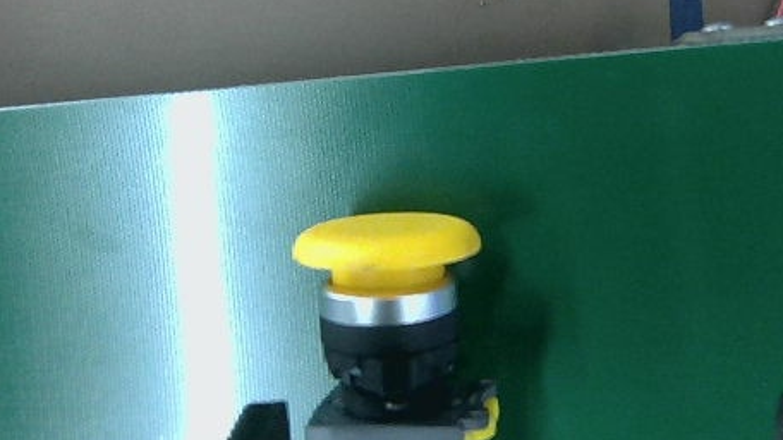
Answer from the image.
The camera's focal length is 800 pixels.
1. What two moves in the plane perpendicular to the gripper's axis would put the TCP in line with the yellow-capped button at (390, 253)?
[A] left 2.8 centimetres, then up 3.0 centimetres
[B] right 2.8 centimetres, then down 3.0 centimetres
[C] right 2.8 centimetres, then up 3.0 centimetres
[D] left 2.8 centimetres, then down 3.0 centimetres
A
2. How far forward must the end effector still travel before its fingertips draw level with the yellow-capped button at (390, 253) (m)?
0.013 metres
